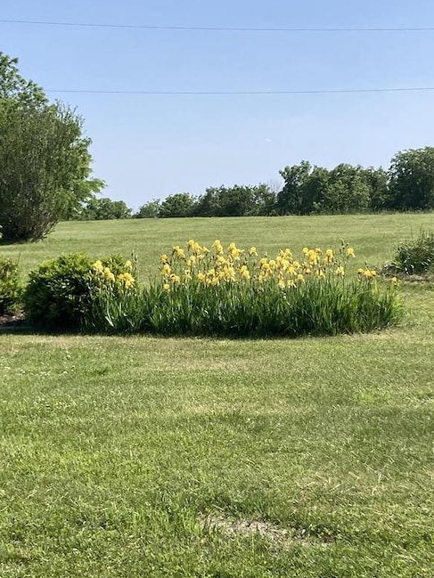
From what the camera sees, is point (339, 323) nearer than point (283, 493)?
No

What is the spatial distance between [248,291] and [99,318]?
5.60 ft

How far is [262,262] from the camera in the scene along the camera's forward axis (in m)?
7.44

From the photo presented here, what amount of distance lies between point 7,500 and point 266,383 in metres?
2.39

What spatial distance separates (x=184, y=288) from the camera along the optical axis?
7297 mm

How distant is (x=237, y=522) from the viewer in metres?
2.81

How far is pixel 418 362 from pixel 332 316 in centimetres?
156

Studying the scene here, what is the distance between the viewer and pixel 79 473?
10.7 feet

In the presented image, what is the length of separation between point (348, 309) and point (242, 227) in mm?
20666

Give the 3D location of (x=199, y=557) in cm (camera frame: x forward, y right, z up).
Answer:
(250, -7, -107)

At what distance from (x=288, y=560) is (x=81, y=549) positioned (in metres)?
0.84

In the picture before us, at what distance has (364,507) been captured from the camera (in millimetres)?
2904

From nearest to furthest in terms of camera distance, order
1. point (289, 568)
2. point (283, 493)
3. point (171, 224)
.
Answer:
point (289, 568), point (283, 493), point (171, 224)

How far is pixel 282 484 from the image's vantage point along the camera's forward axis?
311 centimetres

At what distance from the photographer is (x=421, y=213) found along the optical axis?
121ft

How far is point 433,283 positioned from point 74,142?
15.5 m

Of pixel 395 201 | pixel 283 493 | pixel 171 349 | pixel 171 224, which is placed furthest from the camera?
pixel 395 201

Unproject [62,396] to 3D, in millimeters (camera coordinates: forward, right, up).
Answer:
(4641, -1122, -784)

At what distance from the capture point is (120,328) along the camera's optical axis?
23.5 feet

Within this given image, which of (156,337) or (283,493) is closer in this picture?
(283,493)

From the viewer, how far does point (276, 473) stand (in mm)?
3244

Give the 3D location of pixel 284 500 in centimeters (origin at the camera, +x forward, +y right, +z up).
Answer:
(296, 32, -99)

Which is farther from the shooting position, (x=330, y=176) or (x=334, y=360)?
(x=330, y=176)
